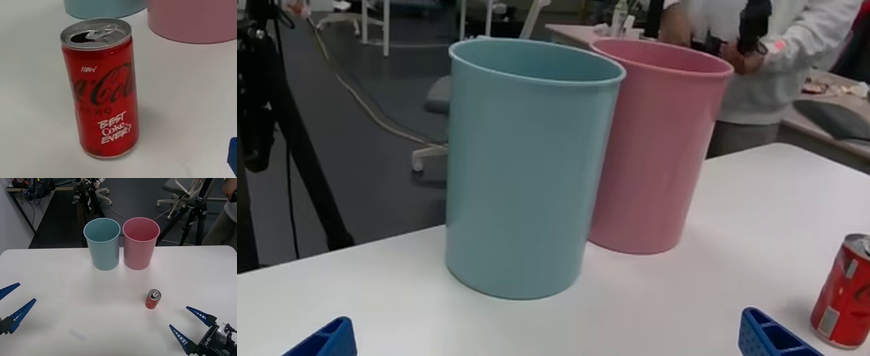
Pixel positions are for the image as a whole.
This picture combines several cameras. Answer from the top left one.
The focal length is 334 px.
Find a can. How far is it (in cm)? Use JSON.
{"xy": [99, 89], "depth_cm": 23.3}
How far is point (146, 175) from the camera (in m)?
0.252
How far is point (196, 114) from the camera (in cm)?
30.8
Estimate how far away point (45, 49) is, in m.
0.458
